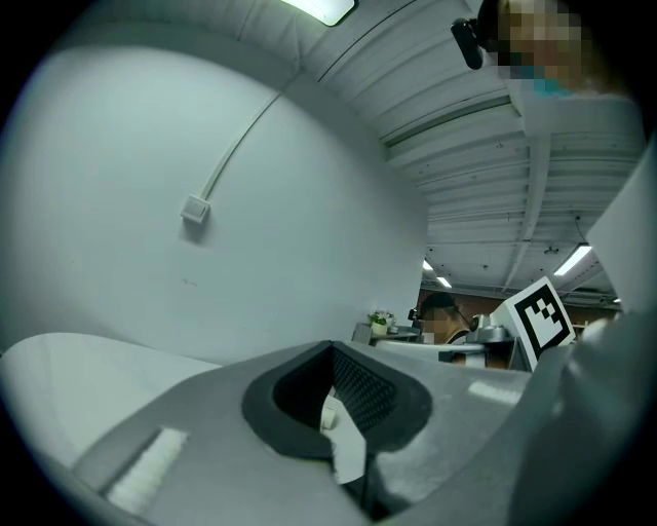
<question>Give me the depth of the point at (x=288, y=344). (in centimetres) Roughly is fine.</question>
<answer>roughly 70 centimetres</answer>
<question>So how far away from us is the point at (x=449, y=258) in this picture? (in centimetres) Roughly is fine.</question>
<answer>roughly 308 centimetres</answer>
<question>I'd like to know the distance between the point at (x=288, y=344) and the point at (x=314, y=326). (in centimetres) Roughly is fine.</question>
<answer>roughly 16 centimetres</answer>
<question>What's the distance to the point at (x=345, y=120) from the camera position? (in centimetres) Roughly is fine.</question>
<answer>roughly 92 centimetres</answer>
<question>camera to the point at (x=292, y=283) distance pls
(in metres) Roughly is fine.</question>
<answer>roughly 0.72 metres</answer>
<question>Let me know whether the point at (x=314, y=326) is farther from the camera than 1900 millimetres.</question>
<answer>no</answer>
